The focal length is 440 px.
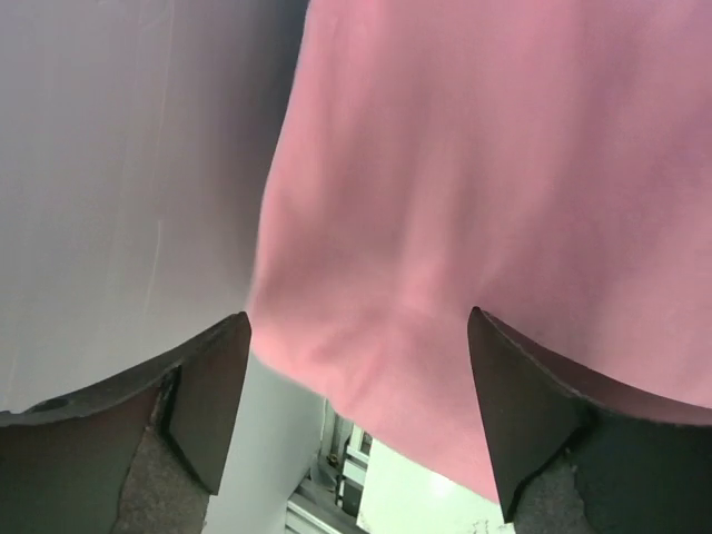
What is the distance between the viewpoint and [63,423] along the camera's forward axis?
5.9cm

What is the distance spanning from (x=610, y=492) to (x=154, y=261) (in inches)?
6.16

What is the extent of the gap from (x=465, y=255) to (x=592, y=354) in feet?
0.176

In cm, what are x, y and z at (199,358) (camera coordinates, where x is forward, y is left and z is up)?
(10.4, 3.9, -2.2)

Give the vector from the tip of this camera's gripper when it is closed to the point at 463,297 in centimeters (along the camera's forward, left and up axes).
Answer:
(0.4, -3.7, 0.8)

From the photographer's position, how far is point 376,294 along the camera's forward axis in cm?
16.5

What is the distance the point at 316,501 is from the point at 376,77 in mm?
383

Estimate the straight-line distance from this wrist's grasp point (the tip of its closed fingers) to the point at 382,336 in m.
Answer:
0.022

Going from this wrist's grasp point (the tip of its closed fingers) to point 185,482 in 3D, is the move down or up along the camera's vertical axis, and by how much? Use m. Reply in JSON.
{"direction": "down", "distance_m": 0.029}

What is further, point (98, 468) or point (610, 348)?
point (610, 348)

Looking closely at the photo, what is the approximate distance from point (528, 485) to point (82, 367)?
0.147m

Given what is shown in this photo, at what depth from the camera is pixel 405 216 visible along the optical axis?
15.3 cm

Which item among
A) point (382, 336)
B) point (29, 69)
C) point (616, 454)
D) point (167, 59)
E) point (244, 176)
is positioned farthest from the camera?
point (244, 176)

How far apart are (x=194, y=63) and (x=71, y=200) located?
0.200 feet

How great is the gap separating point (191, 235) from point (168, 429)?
4.14 inches

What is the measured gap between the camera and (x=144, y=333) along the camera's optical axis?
0.172m

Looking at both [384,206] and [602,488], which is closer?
[602,488]

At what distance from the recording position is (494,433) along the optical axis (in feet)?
0.403

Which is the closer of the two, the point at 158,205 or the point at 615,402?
the point at 615,402

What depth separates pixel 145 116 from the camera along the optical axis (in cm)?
13.9

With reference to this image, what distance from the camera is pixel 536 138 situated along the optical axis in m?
0.134

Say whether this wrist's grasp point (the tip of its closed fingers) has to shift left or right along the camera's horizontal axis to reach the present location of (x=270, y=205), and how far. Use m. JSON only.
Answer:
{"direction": "left", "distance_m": 0.032}

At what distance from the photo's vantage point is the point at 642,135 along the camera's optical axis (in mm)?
128

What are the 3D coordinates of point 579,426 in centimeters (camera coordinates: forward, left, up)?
(7.5, -3.7, -2.7)

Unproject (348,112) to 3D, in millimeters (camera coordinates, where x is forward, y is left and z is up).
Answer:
(146, 5, 52)

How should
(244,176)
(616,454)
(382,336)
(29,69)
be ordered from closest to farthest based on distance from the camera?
(616,454) → (29,69) → (382,336) → (244,176)

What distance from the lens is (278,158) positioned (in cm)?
15.4
